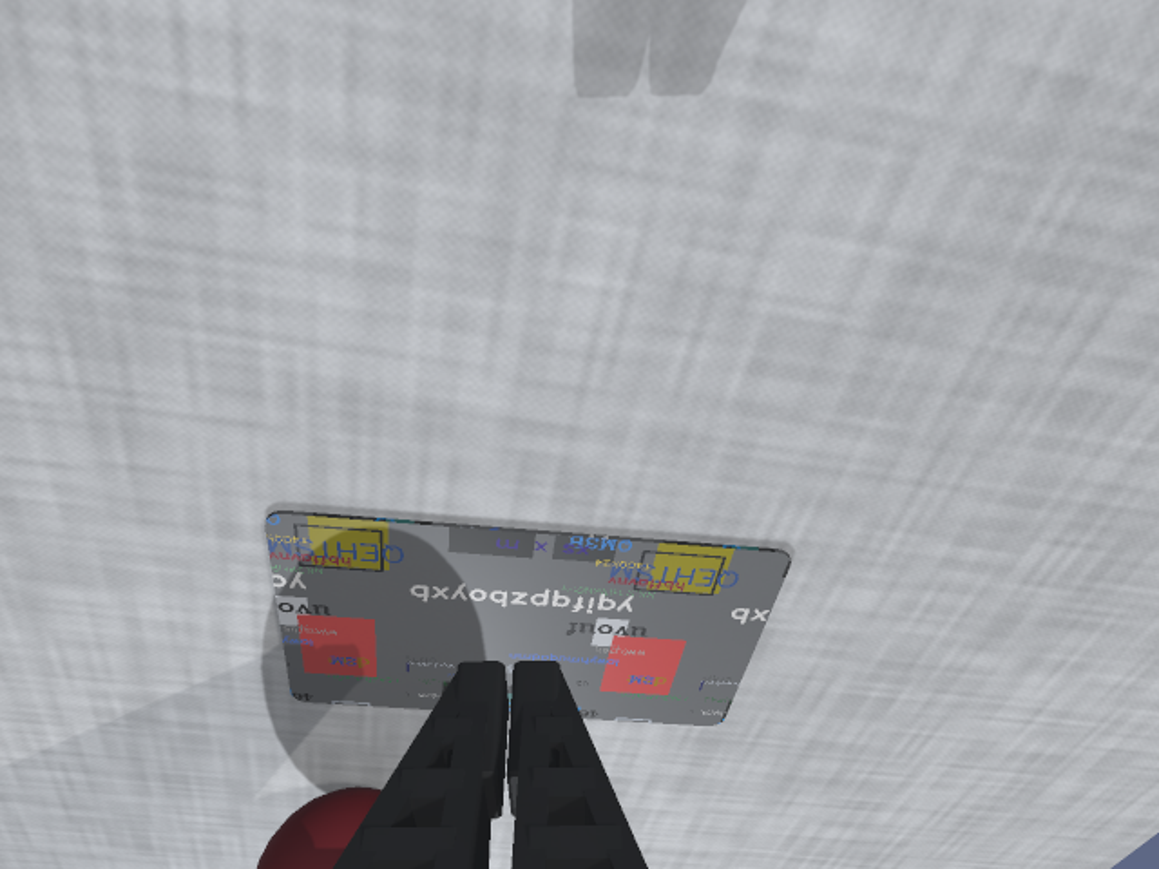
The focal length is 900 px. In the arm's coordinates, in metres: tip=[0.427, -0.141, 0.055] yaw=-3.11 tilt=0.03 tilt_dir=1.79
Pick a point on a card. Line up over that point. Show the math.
Card: at (513, 603)
Spot straight below the gripper: (520, 520)
Gap right in the picture ≈ -0.002 m
Gap up in the picture ≈ -0.020 m
Picture right, in the arm's axes = (cos(yaw), sin(yaw)) = (cos(-3.11), sin(-3.11)) = (-1.000, -0.032)
Picture up, in the arm's axes = (-sin(yaw), cos(yaw)) = (0.032, -1.000)
Move = gap right × picture right + gap up × picture up = -0.002 × (-1.000, -0.032) + (-0.020) × (0.032, -1.000) = (0.001, 0.020) m
Goal = tip + move = (0.427, -0.141) + (0.001, 0.020) = (0.428, -0.121) m
Distance to move = √(0.001² + 0.020²) = 0.02002 m
Lined up already (within 0.02 m)? 0.02002 ≥ 0.02, so no
